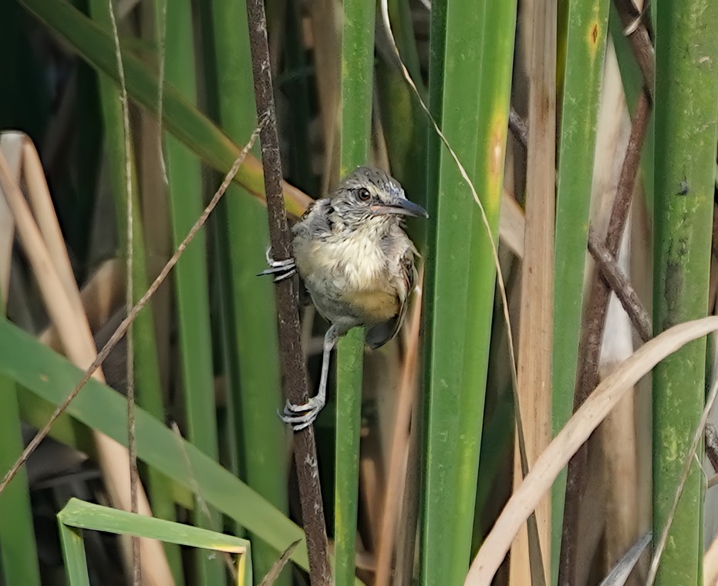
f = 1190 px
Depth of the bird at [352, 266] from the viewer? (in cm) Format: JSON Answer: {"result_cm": 42.1}
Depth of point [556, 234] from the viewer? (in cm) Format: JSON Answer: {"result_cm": 34.0}
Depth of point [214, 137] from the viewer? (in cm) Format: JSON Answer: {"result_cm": 36.8}
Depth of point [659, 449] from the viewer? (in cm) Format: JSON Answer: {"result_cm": 33.9}
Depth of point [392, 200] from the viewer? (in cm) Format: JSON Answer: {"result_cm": 40.1}
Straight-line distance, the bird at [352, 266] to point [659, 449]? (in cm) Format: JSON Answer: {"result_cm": 13.2}
